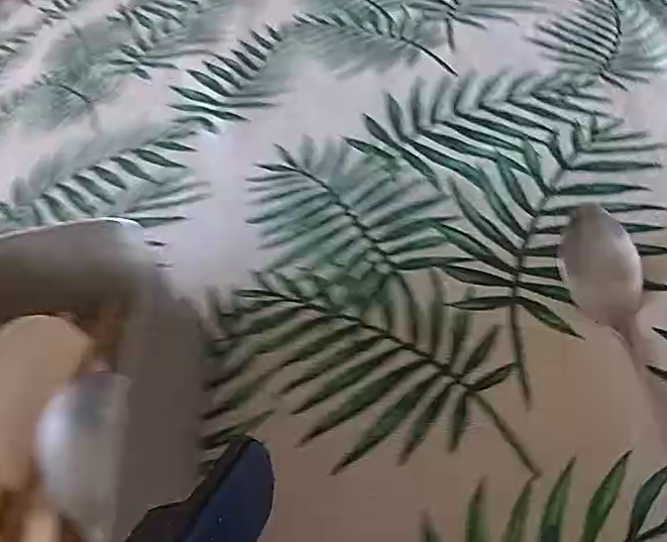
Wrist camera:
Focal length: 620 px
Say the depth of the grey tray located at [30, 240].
approximately 20.7 centimeters
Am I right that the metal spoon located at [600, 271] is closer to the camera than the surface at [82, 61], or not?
yes
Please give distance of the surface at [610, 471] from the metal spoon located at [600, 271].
approximately 7.1 centimeters
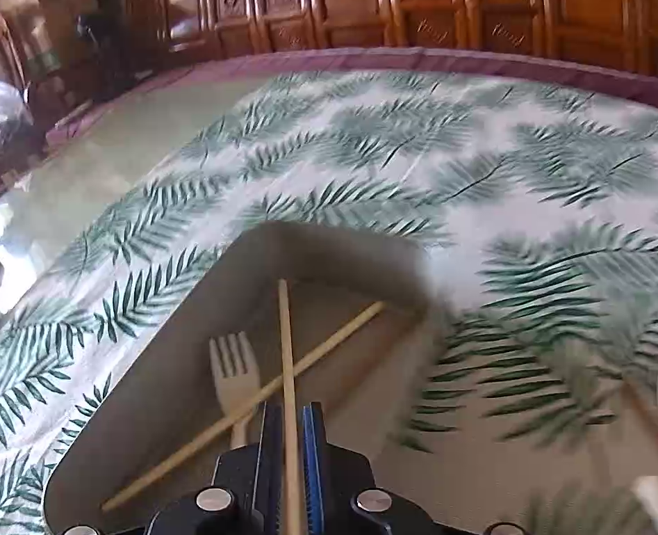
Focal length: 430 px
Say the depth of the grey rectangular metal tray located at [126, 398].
approximately 18.2 centimeters
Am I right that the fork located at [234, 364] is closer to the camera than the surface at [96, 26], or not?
yes
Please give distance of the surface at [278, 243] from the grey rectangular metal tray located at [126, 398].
approximately 12.6 centimeters
